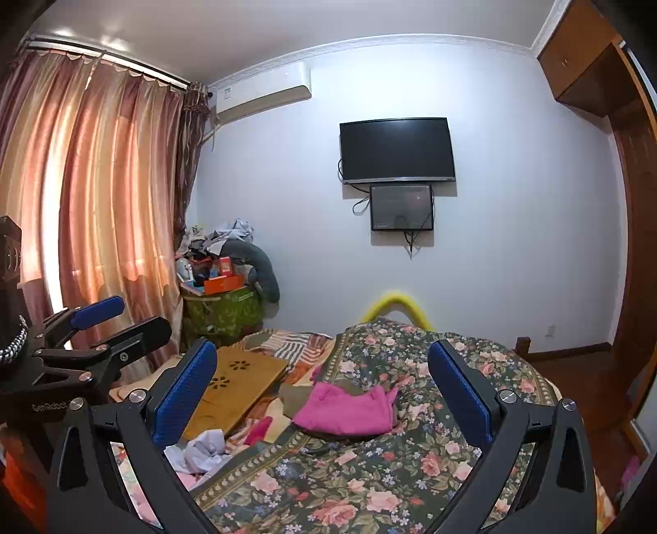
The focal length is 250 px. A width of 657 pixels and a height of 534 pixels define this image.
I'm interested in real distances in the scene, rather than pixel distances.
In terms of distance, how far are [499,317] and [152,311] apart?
2404 mm

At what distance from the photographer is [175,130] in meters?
1.662

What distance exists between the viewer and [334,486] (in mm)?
309

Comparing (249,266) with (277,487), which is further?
(249,266)

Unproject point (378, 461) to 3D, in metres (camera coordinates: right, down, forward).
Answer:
(0.107, 0.350, 0.367)

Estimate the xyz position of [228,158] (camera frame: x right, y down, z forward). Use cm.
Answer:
(-80.1, -97.9, 192.8)

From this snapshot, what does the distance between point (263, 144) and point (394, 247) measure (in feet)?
4.201

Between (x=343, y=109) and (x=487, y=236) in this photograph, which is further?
(x=343, y=109)

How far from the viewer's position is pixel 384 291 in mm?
1673

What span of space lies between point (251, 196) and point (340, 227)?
2.493 ft

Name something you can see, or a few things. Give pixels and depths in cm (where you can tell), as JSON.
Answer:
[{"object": "folded pink pants", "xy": [349, 408], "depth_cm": 57.0}, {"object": "floral bedspread", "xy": [369, 484], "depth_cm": 30.5}, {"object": "wooden lap tray", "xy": [238, 384], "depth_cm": 77.3}, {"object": "curtain", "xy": [102, 197]}]

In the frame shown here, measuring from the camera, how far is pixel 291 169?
1.757m

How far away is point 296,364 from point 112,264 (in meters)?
1.308

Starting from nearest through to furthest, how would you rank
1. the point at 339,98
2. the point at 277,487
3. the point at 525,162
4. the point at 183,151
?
the point at 277,487, the point at 525,162, the point at 339,98, the point at 183,151

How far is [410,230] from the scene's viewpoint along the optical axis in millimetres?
1502

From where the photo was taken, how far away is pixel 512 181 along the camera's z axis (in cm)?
125.6

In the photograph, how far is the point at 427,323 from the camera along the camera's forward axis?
1590mm

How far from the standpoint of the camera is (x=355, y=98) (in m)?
1.504
